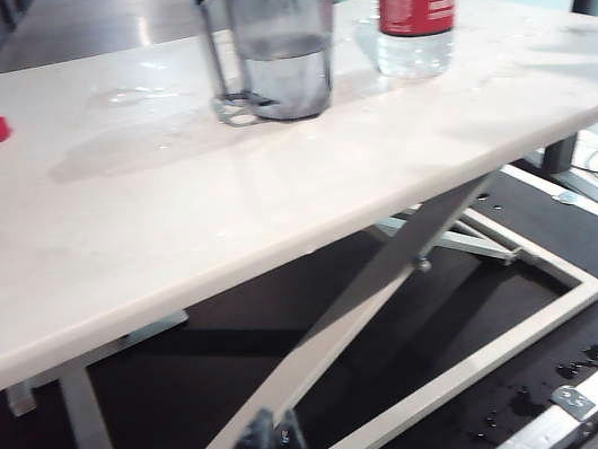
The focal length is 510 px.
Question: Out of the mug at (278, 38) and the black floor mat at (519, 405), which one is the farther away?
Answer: The black floor mat, I'd say.

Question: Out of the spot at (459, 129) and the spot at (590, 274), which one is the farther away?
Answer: The spot at (590, 274), I'd say.

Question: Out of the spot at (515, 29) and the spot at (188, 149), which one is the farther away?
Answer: The spot at (515, 29), I'd say.

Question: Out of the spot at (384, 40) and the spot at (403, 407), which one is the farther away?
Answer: The spot at (403, 407), I'd say.

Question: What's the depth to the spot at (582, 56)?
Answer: Approximately 0.463m.

